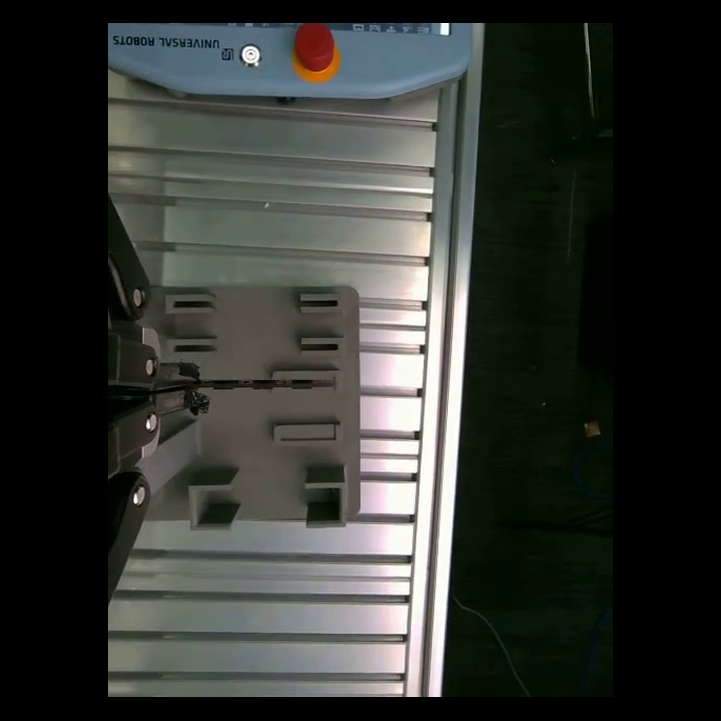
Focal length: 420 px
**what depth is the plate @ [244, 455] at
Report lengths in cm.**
Estimated at 36.9 cm.

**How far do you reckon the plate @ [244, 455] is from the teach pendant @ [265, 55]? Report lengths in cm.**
It comes to 32.3 cm.

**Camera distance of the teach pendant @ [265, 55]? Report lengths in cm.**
Close to 31.5 cm.

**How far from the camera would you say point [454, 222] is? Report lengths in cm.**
Depth: 37.5 cm.

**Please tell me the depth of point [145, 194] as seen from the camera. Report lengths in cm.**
Roughly 35.8 cm from the viewpoint.

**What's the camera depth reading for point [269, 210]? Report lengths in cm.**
Roughly 36.3 cm from the viewpoint.

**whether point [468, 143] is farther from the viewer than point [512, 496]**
nope

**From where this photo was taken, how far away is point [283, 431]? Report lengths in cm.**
Its depth is about 36.2 cm.

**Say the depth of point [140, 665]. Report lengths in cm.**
38.5 cm, roughly.

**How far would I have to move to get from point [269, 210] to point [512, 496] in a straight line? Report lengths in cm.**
Close to 113.1 cm.

